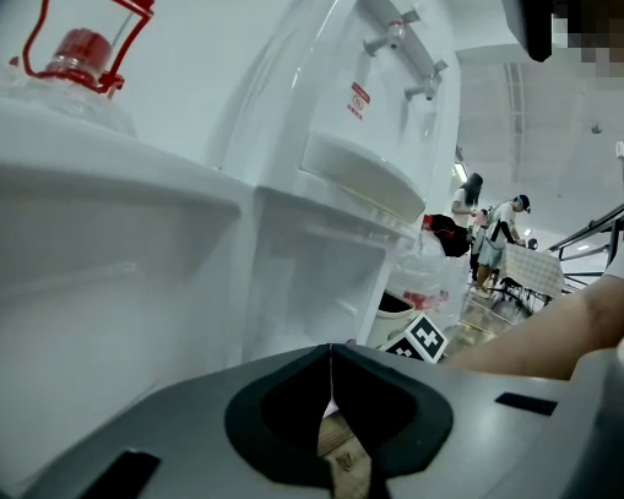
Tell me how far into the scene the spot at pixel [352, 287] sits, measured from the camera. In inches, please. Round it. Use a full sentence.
Looking through the camera, the spot at pixel [352, 287] is about 13 in away.
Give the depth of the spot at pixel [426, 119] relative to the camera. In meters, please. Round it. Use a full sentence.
The range from the camera to the spot at pixel [426, 119] is 0.27 m.
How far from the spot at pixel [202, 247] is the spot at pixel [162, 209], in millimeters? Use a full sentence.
The spot at pixel [202, 247] lies at a distance from the spot at pixel [162, 209] of about 39 mm.
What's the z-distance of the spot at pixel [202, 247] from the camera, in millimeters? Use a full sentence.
Measured from the camera, the spot at pixel [202, 247] is 119 mm away.
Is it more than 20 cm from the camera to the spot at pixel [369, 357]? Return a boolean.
False
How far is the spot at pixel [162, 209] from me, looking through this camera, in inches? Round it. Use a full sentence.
Relative to the camera, the spot at pixel [162, 209] sits at a depth of 3 in.
